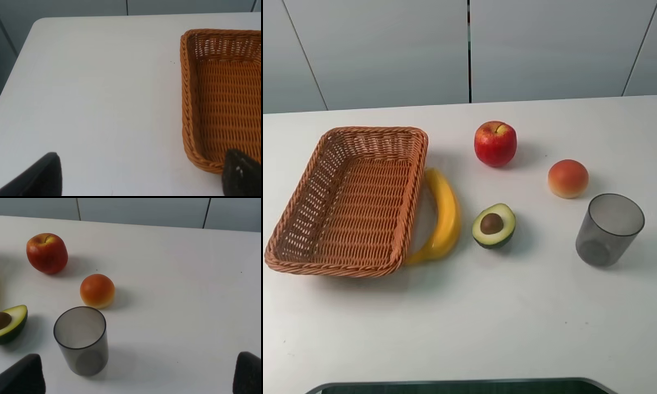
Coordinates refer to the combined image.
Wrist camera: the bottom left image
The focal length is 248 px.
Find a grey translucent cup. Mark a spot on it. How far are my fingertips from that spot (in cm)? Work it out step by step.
Where the fingertips would meet: pixel (136, 358), depth ~ 12.0 cm
Grey translucent cup: pixel (82, 339), depth ~ 39.6 cm
Forward = object depth - fingertip depth = 39.6 - 12.0 = 27.6 cm
Right of the fingertips ~ -8.1 cm
Down from the fingertips ~ 3.8 cm
Total distance = sqrt(forward**2 + right**2 + down**2) = sqrt(27.6**2 + (-8.1)**2 + 3.8**2) = 29.0 cm
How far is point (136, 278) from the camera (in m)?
0.52
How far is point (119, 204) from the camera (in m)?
0.73
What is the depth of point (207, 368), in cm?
39.5
